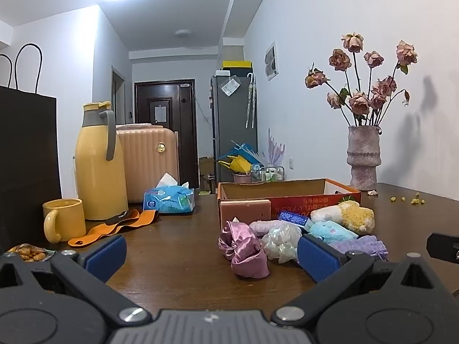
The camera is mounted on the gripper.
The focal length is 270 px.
A point further along the ray from the pink satin scrunchie past the yellow thermos lies on which side of the yellow thermos, left or right?
=> left
Is less or more of the yellow mug found on the photo's left half than on its right half?
=> more
If two balls were rolled at equal speed straight from the camera, one to the tissue pack and one to the pink satin scrunchie, which object would be hit first, the pink satin scrunchie or the tissue pack?
=> the pink satin scrunchie
Would nudging the pink satin scrunchie rightward in the camera's view give it more room from the tissue pack?
=> yes
If a crop box centered on the tissue pack were slid until it was centered on the yellow mug, would it slide left or right?
=> left
